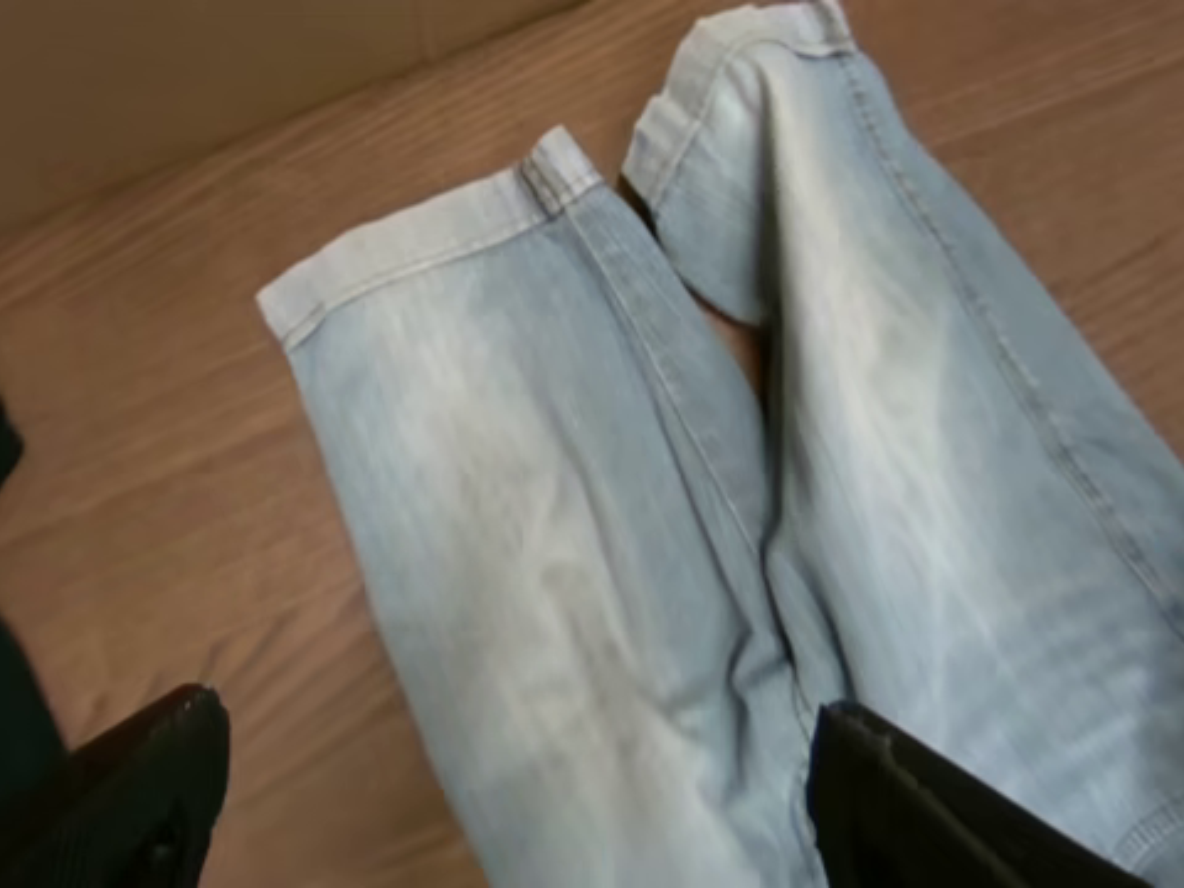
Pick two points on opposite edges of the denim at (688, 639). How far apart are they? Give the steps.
True size ≈ 40.0 cm
Edge pixels: (445, 785), (1116, 385)
Apparent size = √((1116 - 445)² + (785 - 385)²) = 781 px
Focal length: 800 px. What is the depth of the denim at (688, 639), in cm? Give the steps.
Depth = focal length · true size / apparent size = 800 · 40.0 / 781 = 41.0 cm
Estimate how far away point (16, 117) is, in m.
0.355
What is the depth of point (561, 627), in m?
0.394
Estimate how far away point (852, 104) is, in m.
0.405
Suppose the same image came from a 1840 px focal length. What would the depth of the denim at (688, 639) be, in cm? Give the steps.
Depth = focal length · true size / apparent size = 1840 · 40.0 / 781 = 94.2 cm
